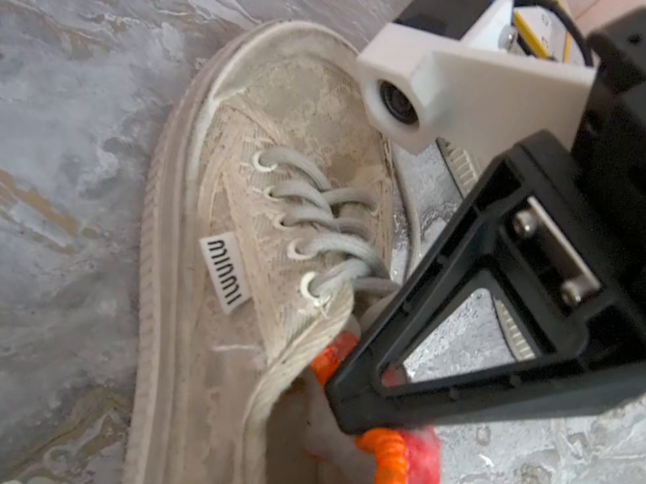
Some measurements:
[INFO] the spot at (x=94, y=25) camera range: 20.9cm
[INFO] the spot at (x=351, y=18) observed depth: 29.5cm
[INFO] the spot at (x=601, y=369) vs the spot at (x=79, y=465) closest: The spot at (x=601, y=369)
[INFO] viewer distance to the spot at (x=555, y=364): 9.4cm
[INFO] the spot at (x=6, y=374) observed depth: 15.1cm
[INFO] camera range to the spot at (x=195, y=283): 16.4cm
